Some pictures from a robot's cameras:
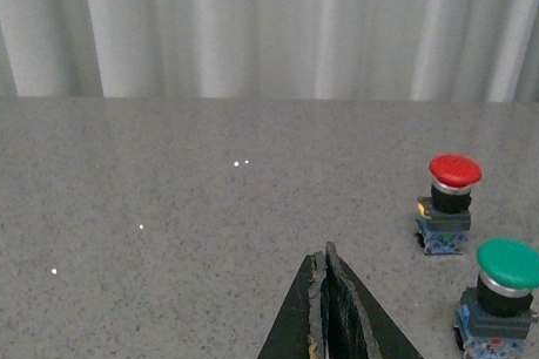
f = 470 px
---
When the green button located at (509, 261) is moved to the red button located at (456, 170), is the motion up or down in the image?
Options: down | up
up
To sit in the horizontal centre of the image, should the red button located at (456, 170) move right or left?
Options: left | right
left
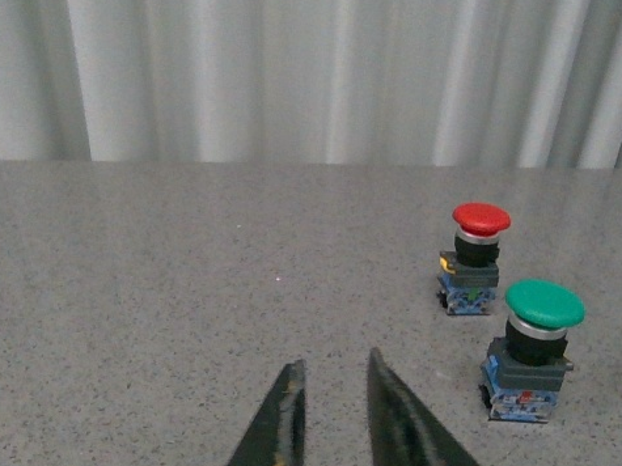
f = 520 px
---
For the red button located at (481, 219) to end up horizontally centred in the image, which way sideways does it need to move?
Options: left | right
left
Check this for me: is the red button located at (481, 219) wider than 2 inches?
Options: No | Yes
No
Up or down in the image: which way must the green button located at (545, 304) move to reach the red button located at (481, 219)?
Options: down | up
up
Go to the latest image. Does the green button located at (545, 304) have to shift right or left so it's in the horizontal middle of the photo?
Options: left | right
left
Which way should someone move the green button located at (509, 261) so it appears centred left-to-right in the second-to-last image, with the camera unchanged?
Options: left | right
left
